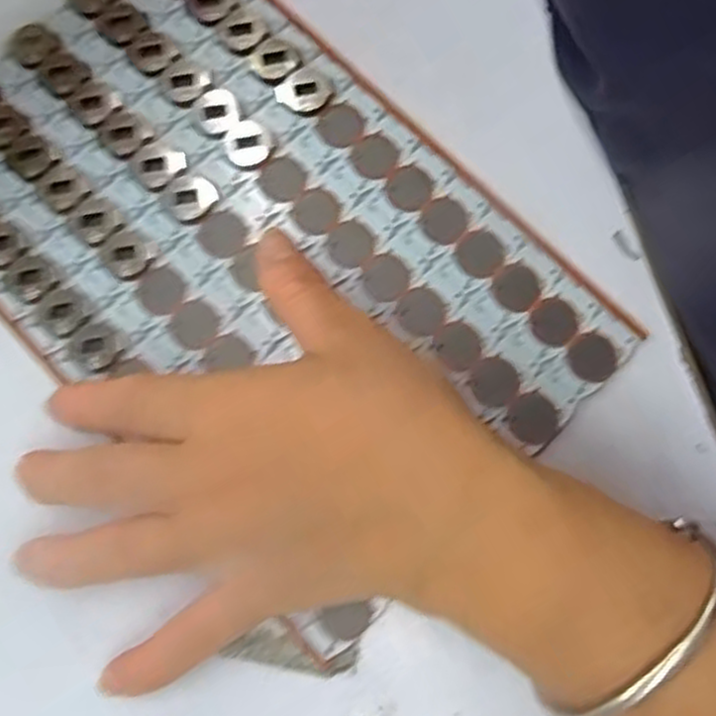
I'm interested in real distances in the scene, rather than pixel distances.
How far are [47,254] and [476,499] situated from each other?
186 millimetres

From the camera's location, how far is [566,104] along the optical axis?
0.294 metres

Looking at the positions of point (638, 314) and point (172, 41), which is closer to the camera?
point (638, 314)

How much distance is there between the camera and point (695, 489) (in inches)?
10.04

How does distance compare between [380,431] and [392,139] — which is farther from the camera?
[392,139]

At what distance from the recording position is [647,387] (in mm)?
264

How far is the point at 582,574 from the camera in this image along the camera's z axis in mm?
198

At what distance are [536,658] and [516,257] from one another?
137mm

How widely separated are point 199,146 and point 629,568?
0.695ft

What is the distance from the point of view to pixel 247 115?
0.298 metres

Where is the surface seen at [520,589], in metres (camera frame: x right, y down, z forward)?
(0.044, 0.063, 0.205)

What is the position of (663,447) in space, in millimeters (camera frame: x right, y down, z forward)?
(105, 31, 260)

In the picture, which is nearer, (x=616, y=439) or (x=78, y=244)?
(x=616, y=439)

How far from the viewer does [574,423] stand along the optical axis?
26.3cm

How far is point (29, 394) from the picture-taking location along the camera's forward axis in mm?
328

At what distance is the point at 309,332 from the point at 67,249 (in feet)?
0.351

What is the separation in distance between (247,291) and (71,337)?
64 mm

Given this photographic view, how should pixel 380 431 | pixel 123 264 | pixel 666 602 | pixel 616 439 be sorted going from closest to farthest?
1. pixel 666 602
2. pixel 380 431
3. pixel 616 439
4. pixel 123 264

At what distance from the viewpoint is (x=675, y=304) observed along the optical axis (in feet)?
0.876

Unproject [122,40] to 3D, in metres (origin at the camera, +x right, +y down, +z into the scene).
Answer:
(-0.090, -0.123, 0.309)

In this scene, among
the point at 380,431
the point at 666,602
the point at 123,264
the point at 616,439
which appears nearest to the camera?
the point at 666,602

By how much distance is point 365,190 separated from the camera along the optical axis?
289 mm
